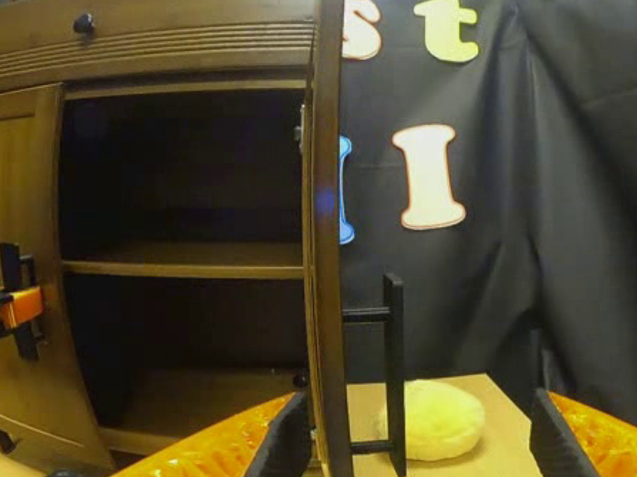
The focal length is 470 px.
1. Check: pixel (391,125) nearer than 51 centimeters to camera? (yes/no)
no
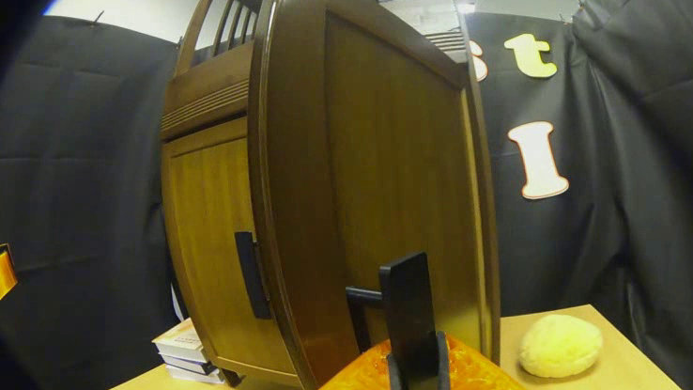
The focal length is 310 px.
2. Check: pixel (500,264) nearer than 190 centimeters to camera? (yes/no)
yes
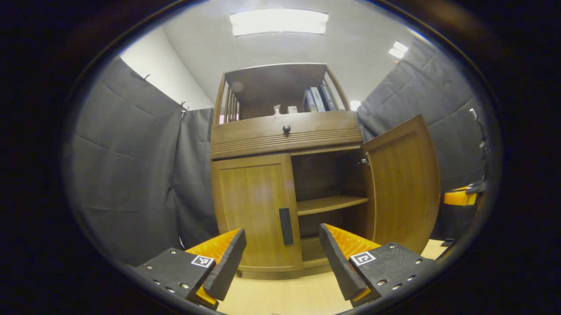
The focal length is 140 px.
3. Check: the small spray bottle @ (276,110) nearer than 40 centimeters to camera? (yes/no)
no
